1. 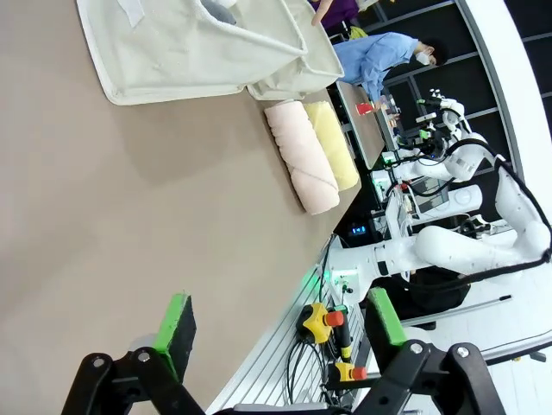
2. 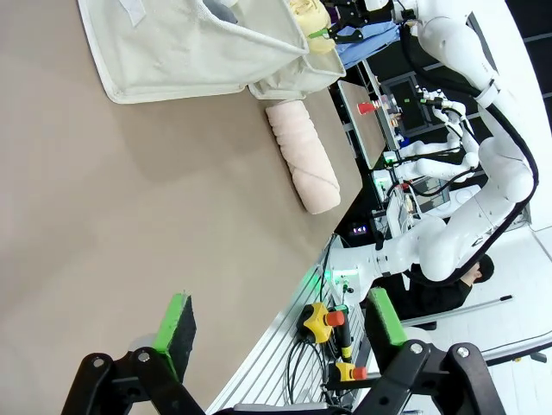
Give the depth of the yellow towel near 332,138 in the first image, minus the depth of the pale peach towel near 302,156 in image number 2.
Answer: 13.9 cm.
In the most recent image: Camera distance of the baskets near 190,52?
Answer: 25.1 cm.
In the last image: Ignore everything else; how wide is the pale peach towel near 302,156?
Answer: 7.3 cm.
